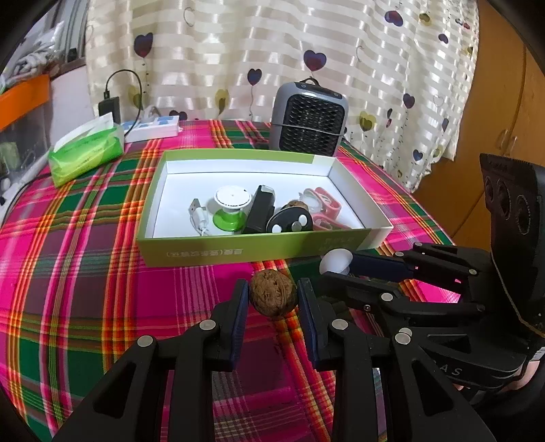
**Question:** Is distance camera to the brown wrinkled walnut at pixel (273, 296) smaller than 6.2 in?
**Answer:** yes

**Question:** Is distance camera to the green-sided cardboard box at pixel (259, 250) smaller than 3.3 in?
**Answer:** no

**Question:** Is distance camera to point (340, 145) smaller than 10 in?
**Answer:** no

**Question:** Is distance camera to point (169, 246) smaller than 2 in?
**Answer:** no

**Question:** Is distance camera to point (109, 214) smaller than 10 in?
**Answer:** yes

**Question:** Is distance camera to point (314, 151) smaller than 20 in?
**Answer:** yes

